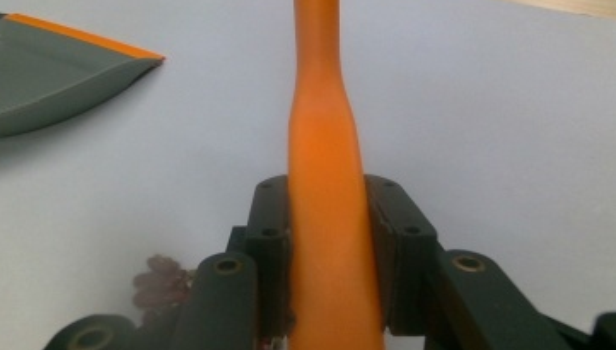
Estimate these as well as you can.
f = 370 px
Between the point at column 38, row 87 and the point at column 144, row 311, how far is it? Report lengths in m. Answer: 0.208 m
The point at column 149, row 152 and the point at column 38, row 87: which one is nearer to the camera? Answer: the point at column 149, row 152
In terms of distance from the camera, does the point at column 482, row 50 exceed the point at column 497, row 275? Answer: yes
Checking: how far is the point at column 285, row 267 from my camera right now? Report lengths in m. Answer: 0.078 m
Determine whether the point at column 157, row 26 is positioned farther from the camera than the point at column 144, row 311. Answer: yes
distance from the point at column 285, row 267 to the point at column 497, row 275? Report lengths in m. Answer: 0.040 m
